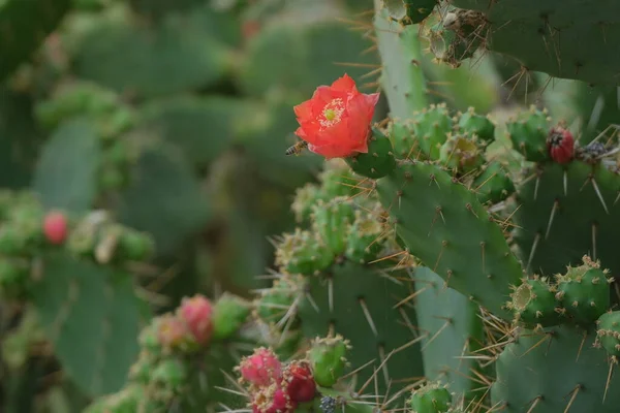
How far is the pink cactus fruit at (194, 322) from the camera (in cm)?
172.9
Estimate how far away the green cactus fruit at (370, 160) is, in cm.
136.9
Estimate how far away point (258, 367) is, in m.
1.445
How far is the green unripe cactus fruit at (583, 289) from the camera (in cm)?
136.9
